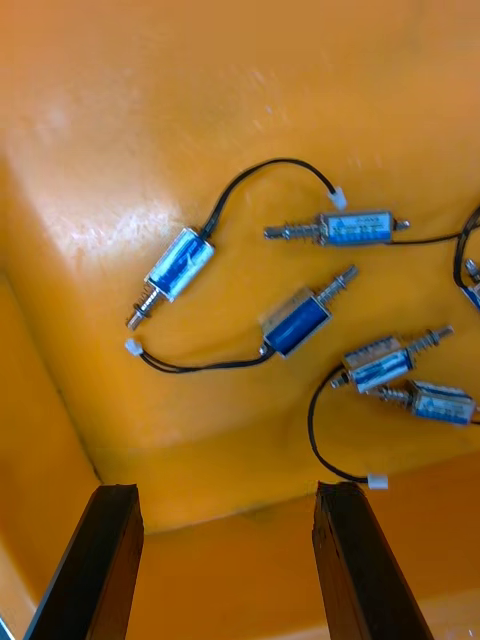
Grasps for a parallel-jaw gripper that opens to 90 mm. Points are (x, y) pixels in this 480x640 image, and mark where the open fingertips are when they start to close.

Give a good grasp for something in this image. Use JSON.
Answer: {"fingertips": [[126, 266], [197, 312]]}

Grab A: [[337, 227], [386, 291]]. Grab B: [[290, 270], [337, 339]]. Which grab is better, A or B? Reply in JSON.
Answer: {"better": "B", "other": "slips"}

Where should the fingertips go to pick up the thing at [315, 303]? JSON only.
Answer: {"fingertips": [[270, 288], [324, 345]]}

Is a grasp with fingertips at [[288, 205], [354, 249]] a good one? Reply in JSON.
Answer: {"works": false, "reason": "finger_hits_object"}

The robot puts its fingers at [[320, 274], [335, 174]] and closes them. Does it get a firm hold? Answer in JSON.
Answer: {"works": true}

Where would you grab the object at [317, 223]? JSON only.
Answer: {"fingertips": [[320, 186], [323, 267]]}

